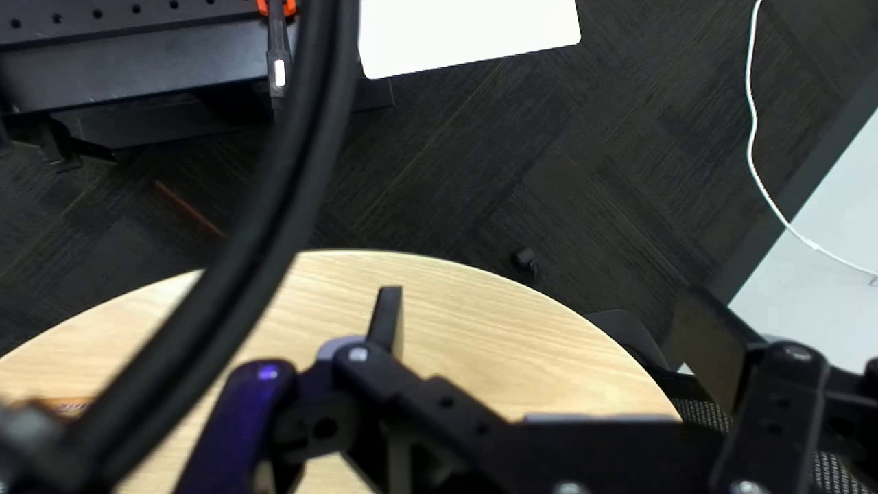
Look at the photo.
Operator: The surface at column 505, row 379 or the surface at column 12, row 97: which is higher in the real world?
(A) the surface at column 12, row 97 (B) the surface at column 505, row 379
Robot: (A)
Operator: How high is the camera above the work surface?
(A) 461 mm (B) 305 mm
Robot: (A)
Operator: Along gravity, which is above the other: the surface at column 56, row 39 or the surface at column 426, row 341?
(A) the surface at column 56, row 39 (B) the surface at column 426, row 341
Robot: (A)
